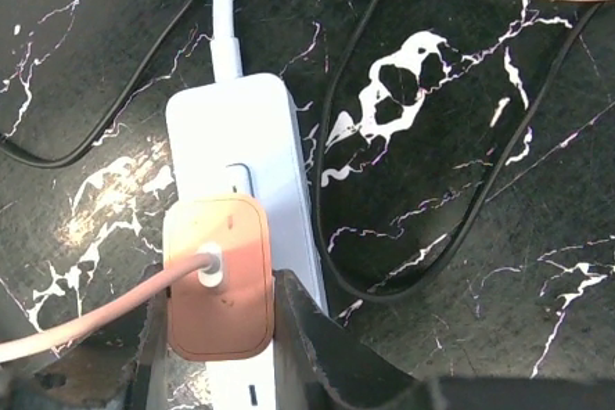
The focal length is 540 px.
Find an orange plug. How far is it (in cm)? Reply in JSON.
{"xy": [222, 305], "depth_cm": 13.2}
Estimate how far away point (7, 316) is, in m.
0.25
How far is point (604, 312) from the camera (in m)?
0.18
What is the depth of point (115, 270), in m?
0.23
